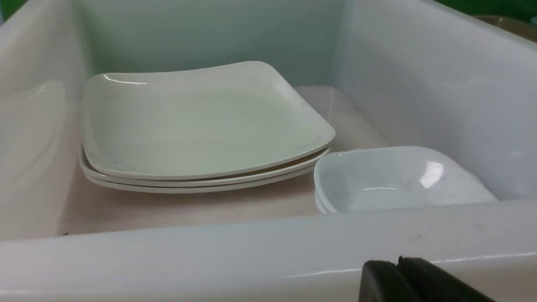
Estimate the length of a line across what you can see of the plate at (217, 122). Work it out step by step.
Actual size ≈ 23.9 cm
Opposite edges: (83, 132), (316, 112)
Size in the image = √((316 - 83)² + (132 - 112)²) = 234 px
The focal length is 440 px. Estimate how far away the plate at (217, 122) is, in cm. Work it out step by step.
Distance from the camera = focal length · actual size / size in the image = 440 · 23.9 / 234 = 44.9 cm
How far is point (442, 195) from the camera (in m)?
0.347
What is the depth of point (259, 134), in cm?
45.5
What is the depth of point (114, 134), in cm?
44.6
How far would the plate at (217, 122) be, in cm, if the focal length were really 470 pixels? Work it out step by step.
Distance from the camera = focal length · actual size / size in the image = 470 · 23.9 / 234 = 48.0 cm
